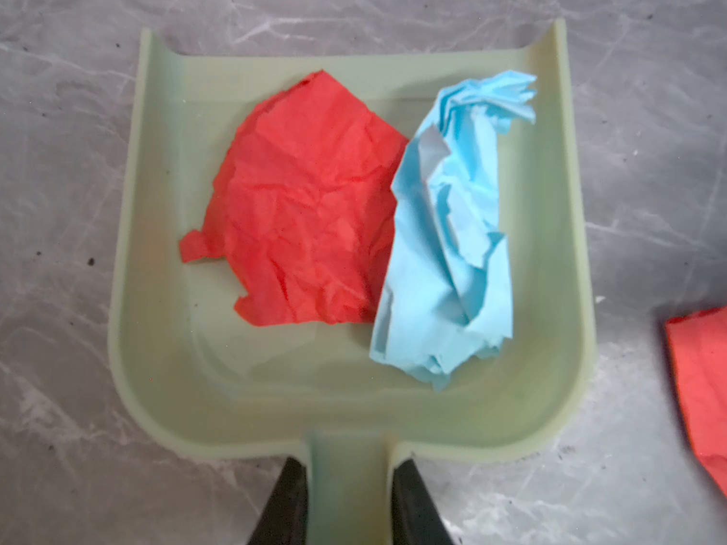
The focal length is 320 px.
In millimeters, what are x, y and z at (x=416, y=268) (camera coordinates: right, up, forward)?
(14, 1, 84)

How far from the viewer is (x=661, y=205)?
0.364 feet

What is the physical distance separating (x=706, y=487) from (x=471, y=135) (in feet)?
0.438

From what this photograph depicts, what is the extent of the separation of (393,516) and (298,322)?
0.050 m

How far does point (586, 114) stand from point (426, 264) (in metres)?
0.079

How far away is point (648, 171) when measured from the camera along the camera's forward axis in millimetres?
111

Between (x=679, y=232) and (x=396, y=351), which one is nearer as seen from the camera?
(x=396, y=351)

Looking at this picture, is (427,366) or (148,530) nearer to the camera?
(427,366)

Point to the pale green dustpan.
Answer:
(159, 283)

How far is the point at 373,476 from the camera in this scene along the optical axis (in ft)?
0.251

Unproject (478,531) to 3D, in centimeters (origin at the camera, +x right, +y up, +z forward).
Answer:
(3.9, -8.2, 11.3)

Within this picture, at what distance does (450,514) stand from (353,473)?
58 mm

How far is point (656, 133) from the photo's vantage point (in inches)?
4.35

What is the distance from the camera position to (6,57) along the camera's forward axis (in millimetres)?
110

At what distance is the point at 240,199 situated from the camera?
0.289 ft

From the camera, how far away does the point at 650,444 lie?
0.113 metres

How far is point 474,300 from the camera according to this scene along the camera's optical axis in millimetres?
83
